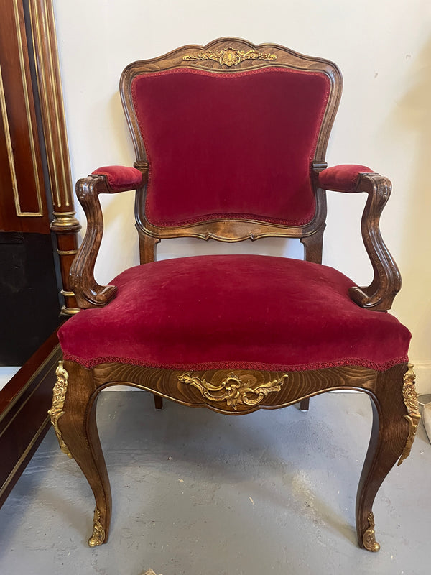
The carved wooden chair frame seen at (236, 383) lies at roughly 3.1 feet from the camera.
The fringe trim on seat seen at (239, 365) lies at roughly 3.0 feet from the camera.
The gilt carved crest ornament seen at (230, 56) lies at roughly 4.1 feet from the camera.
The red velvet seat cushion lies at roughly 2.9 feet from the camera.
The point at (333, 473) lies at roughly 4.2 feet from the camera.
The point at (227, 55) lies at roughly 4.1 feet from the camera.
